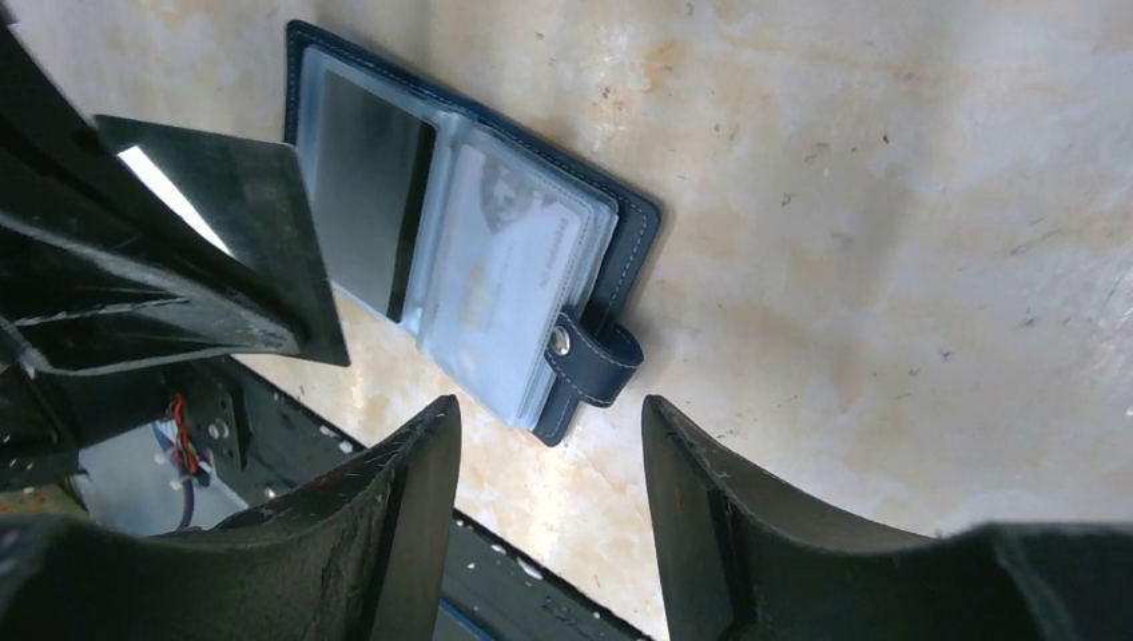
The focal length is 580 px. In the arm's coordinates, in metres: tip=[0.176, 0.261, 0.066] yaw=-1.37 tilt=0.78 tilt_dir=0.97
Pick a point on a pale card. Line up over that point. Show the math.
Pale card: at (515, 281)
Where the gripper would land: (624, 357)
Error right in the picture ~ -0.041 m
Error up in the picture ~ 0.019 m
Picture right, in the arm's axes = (cos(yaw), sin(yaw)) = (cos(-1.37), sin(-1.37)) = (0.199, -0.980)
Picture up, in the arm's axes = (-sin(yaw), cos(yaw)) = (0.980, 0.199)
Move = error right * picture right + error up * picture up = -0.041 * (0.199, -0.980) + 0.019 * (0.980, 0.199) = (0.010, 0.044) m
Target = tip + move = (0.176, 0.261) + (0.010, 0.044) = (0.186, 0.305) m
Distance to move = sqrt(0.010**2 + 0.044**2) = 0.045 m
Lined up before the move (within 0.02 m)? 0.045 >= 0.02, so no
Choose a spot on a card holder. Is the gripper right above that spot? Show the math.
Card holder: at (635, 234)
Where the gripper would land: (624, 357)
Error right in the picture ~ 0.000 m
Error up in the picture ~ 0.038 m
Picture right, in the arm's axes = (cos(yaw), sin(yaw)) = (cos(-1.37), sin(-1.37)) = (0.199, -0.980)
Picture up, in the arm's axes = (-sin(yaw), cos(yaw)) = (0.980, 0.199)
Move = error right * picture right + error up * picture up = 0.000 * (0.199, -0.980) + 0.038 * (0.980, 0.199) = (0.037, 0.008) m
Target = tip + move = (0.176, 0.261) + (0.037, 0.008) = (0.213, 0.269) m
Distance to move = sqrt(0.037**2 + 0.008**2) = 0.038 m
Lined up (within 0.02 m)? 0.038 >= 0.02, so no
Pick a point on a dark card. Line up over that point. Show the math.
Dark card: at (376, 187)
Where the gripper would land: (624, 357)
Error right in the picture ~ -0.104 m
Error up in the picture ~ 0.046 m
Picture right, in the arm's axes = (cos(yaw), sin(yaw)) = (cos(-1.37), sin(-1.37)) = (0.199, -0.980)
Picture up, in the arm's axes = (-sin(yaw), cos(yaw)) = (0.980, 0.199)
Move = error right * picture right + error up * picture up = -0.104 * (0.199, -0.980) + 0.046 * (0.980, 0.199) = (0.024, 0.111) m
Target = tip + move = (0.176, 0.261) + (0.024, 0.111) = (0.200, 0.372) m
Distance to move = sqrt(0.024**2 + 0.111**2) = 0.114 m
Lined up before the move (within 0.02 m)? 0.114 >= 0.02, so no
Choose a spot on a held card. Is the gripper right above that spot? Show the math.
Held card: at (255, 241)
Where the gripper would land: (624, 357)
Error right in the picture ~ -0.095 m
Error up in the picture ~ 0.035 m
Picture right, in the arm's axes = (cos(yaw), sin(yaw)) = (cos(-1.37), sin(-1.37)) = (0.199, -0.980)
Picture up, in the arm's axes = (-sin(yaw), cos(yaw)) = (0.980, 0.199)
Move = error right * picture right + error up * picture up = -0.095 * (0.199, -0.980) + 0.035 * (0.980, 0.199) = (0.015, 0.100) m
Target = tip + move = (0.176, 0.261) + (0.015, 0.100) = (0.191, 0.361) m
Distance to move = sqrt(0.015**2 + 0.100**2) = 0.101 m
Lined up (within 0.02 m)? 0.101 >= 0.02, so no
